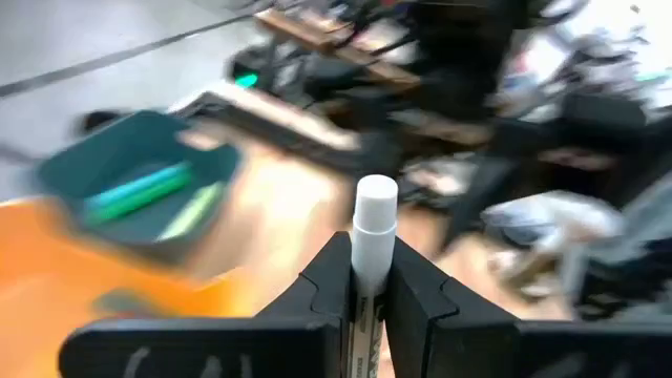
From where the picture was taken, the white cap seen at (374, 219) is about 7.4cm away.
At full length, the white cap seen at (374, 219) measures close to 1.3cm.
